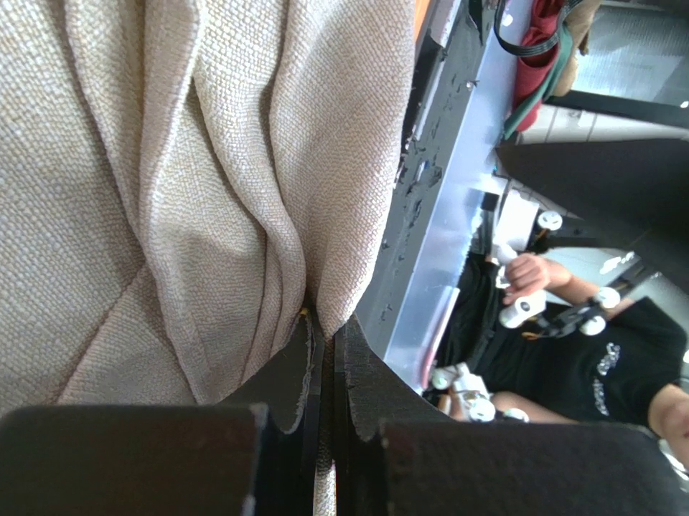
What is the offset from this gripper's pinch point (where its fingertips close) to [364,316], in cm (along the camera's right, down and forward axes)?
(1.7, 1.5, 13.6)

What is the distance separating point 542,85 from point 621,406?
24.12 inches

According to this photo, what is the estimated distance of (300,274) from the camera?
132mm

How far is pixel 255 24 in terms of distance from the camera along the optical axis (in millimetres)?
100

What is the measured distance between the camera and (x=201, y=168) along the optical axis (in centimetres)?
11.0

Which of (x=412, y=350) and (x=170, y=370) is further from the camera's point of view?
(x=412, y=350)

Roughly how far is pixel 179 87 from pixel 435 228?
346mm

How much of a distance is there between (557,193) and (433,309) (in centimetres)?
45.6

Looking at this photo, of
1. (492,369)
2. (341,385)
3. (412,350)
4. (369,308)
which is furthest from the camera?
(492,369)

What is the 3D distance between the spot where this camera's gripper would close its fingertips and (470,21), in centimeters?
25.8

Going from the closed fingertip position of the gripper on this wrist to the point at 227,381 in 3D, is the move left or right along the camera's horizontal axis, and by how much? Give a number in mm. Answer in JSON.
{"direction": "left", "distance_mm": 30}

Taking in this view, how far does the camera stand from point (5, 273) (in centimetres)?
8.4

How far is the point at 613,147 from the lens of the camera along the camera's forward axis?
145 millimetres

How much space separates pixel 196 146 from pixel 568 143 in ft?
0.357

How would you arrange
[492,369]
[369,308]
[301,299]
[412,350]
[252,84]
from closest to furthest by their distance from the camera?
[252,84], [301,299], [369,308], [412,350], [492,369]

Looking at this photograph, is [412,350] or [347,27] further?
[412,350]

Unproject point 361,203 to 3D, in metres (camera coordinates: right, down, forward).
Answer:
(0.004, -0.014, 0.117)

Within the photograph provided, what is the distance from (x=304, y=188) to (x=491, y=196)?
26.07 inches

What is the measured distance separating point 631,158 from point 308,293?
4.19 inches

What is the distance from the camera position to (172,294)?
0.363ft

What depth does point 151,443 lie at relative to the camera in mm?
32

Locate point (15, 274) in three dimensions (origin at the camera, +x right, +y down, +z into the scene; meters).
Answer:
(-0.062, 0.003, 0.086)

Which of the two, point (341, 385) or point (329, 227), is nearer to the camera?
point (341, 385)

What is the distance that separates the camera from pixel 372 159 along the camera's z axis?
4.53 inches

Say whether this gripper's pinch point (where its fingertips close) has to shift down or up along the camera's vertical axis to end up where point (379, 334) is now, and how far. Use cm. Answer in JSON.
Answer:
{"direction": "down", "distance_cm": 3.3}

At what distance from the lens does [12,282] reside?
0.281 feet

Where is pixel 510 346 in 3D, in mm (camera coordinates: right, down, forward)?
(356, 191, 1008)
